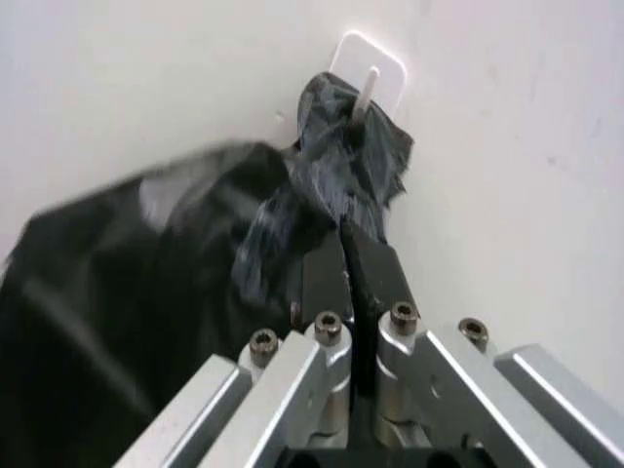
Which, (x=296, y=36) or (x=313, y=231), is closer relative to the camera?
(x=313, y=231)

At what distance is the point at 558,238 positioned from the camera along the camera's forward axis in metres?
0.233

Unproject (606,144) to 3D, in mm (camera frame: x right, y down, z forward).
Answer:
(220, -50, 233)

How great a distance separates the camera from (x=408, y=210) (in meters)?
0.227

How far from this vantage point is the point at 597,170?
233 mm

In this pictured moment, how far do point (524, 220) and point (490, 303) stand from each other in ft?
0.170

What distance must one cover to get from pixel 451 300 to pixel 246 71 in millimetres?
191

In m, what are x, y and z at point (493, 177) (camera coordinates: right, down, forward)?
(0.134, -0.031, 0.229)

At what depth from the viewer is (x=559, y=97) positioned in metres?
0.230

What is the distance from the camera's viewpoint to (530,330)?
23.4cm

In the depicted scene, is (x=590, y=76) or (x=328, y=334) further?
(x=590, y=76)

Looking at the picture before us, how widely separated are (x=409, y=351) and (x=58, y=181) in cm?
24.3

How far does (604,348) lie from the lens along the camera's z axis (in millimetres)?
237

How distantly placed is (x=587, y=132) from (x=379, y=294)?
23.6 cm

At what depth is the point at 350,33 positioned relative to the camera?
0.725ft

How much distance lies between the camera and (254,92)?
220 mm

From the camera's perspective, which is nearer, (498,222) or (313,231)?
(313,231)

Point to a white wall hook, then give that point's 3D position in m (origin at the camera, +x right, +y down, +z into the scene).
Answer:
(370, 73), at (0.042, -0.084, 0.220)
